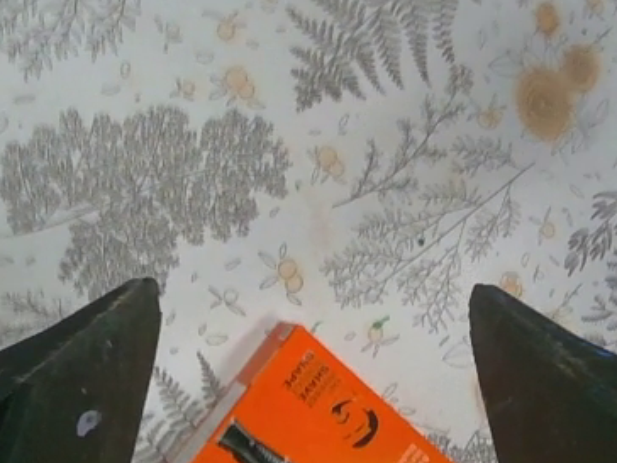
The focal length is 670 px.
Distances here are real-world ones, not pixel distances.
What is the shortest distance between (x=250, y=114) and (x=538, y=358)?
0.24 metres

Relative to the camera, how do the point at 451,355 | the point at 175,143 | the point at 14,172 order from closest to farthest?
the point at 14,172, the point at 175,143, the point at 451,355

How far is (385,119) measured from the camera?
35.6 centimetres

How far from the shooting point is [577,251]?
404 millimetres

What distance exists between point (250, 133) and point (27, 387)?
24.8 centimetres

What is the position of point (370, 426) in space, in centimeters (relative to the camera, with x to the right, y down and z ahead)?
(2.9, 9.1, 31.2)

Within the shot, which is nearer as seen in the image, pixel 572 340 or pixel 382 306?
pixel 572 340

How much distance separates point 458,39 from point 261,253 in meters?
0.17

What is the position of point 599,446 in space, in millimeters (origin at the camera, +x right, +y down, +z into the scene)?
(36, 27, 82)

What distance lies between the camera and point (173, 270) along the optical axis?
30.5 centimetres

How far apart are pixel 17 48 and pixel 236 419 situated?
0.607ft

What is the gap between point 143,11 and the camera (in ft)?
1.01

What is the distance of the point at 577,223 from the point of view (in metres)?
0.41

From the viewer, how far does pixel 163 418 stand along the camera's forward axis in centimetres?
29.8

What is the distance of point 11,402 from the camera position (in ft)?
0.27

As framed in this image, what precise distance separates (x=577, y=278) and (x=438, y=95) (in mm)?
142

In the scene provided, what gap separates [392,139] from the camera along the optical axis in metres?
0.36

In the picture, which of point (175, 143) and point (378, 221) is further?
point (378, 221)

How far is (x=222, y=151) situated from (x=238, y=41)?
56mm

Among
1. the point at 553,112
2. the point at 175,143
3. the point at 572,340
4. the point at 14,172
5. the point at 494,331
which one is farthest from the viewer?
the point at 553,112

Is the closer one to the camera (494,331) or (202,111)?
(494,331)

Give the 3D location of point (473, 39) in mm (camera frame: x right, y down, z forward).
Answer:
(97, -112, 385)

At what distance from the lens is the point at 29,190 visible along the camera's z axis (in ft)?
0.93
